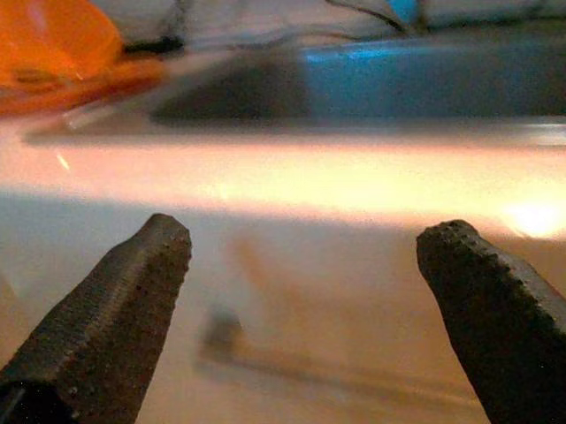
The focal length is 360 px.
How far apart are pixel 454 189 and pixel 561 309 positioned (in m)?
0.059

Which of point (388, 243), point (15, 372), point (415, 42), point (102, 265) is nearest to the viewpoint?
point (15, 372)

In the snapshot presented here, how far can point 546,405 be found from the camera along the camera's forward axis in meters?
0.063

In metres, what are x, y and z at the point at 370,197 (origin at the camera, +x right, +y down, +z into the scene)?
(0.029, -0.003, 0.118)

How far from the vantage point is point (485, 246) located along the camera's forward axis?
3.20 inches

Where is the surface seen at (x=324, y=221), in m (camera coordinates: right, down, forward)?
(0.014, 0.005, 0.123)

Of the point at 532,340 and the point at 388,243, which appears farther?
the point at 388,243

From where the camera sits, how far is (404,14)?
50.8 centimetres

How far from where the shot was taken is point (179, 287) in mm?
91

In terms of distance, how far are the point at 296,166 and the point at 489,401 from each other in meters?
0.091

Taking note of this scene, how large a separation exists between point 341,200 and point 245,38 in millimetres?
580

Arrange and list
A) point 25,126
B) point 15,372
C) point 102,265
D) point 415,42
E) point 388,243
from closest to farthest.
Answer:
point 15,372 < point 102,265 < point 388,243 < point 25,126 < point 415,42

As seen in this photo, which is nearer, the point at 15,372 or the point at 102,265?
the point at 15,372

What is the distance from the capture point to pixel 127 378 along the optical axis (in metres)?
0.068

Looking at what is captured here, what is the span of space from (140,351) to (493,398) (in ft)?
0.237

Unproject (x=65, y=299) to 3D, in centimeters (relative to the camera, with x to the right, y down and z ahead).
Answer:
(-4.2, 1.8, 6.8)

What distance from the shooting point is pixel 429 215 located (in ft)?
0.370

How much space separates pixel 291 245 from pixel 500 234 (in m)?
0.069

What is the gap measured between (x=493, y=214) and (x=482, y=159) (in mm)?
34

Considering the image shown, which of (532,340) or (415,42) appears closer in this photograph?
(532,340)

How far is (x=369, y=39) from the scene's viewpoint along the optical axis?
49.4 cm

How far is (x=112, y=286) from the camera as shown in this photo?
67 millimetres

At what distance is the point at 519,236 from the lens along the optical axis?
0.106 metres
